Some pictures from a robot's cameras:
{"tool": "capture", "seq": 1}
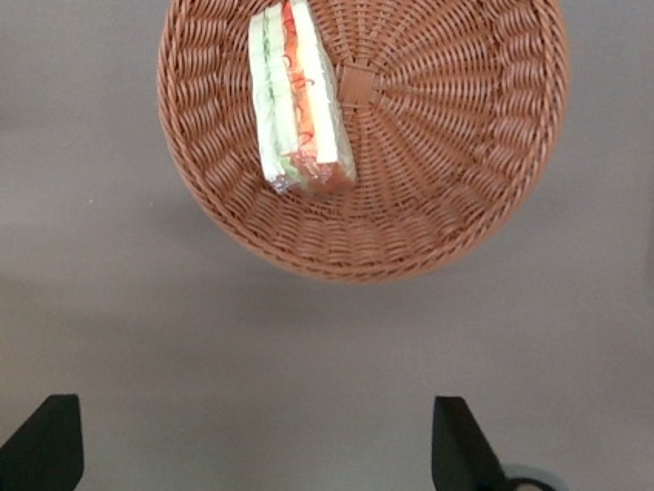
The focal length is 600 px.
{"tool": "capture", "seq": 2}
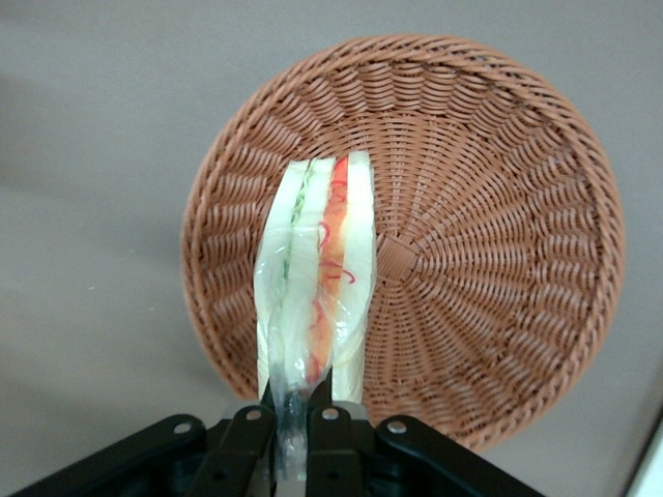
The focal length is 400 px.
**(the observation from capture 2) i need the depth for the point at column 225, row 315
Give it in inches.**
11.5 inches

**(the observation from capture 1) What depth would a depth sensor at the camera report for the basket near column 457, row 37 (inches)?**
17.5 inches

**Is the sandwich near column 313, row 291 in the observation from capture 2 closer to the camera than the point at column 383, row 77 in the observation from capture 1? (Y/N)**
Y

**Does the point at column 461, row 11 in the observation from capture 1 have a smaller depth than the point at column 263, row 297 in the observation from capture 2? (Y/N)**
N

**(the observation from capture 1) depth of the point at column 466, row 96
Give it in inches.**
18.1 inches

